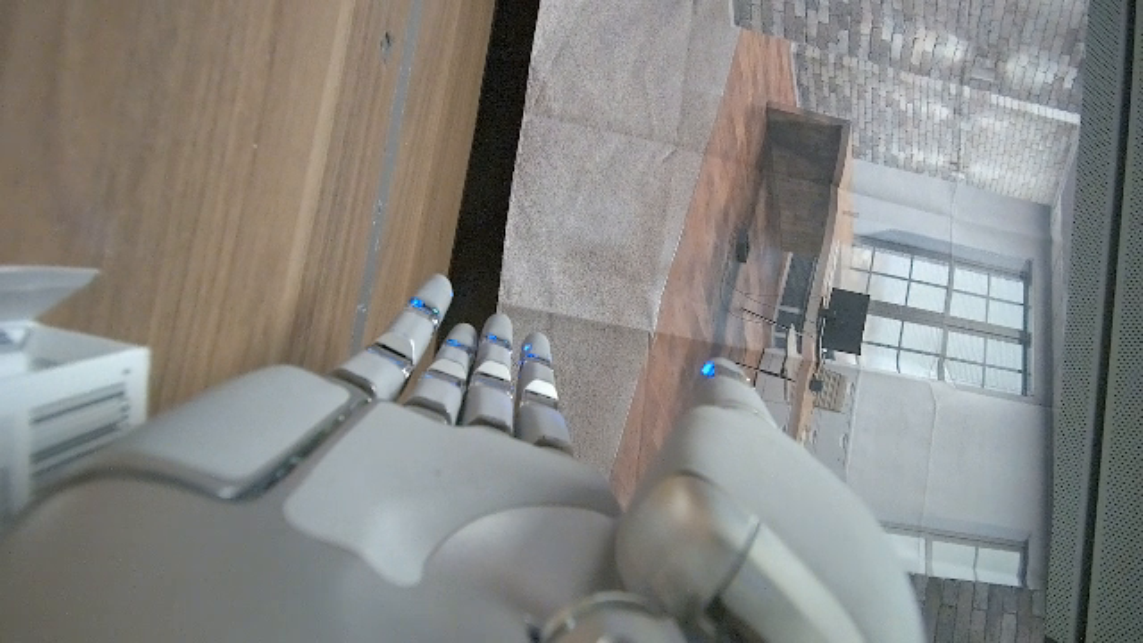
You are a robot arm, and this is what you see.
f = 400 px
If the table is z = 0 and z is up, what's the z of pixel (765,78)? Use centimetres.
36.3
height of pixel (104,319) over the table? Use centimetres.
0.0
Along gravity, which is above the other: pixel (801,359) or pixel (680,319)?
pixel (801,359)
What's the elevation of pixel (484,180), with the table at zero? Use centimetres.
2.3
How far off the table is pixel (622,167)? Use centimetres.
19.4
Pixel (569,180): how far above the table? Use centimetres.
13.0
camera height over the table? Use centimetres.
10.6
